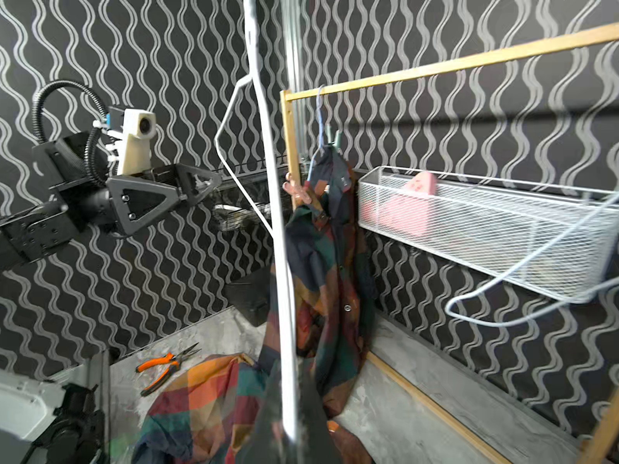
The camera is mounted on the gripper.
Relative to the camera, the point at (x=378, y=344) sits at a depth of 28.1 in.
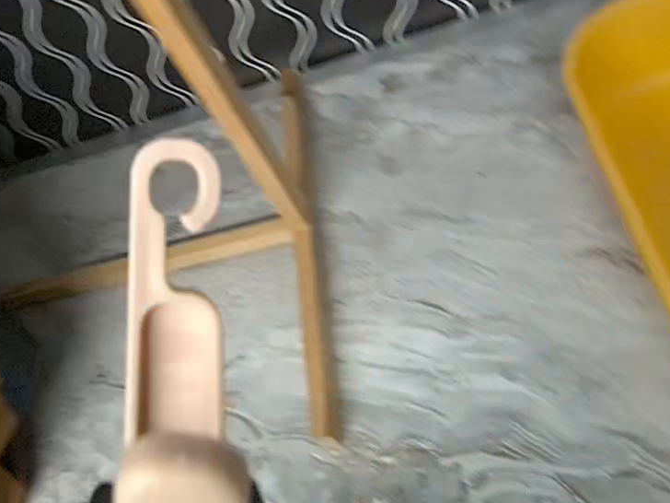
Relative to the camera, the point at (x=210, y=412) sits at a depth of 3.2 in.
